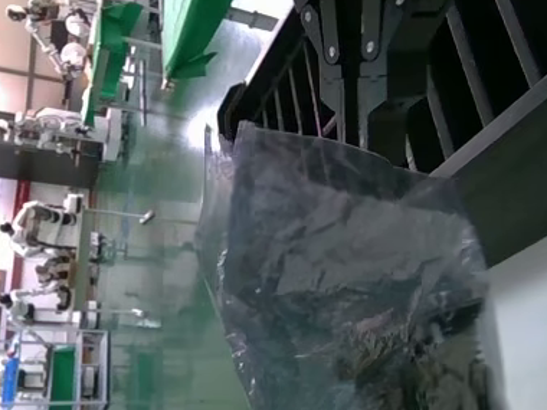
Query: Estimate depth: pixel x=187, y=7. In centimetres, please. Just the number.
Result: 179.4
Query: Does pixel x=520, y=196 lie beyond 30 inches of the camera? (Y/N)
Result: N.
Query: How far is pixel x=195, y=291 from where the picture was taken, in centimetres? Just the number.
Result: 386.4
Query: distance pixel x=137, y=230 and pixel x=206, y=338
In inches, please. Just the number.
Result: 97.3
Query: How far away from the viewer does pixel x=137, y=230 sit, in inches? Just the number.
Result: 225.4
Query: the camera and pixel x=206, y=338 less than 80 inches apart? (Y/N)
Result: N.
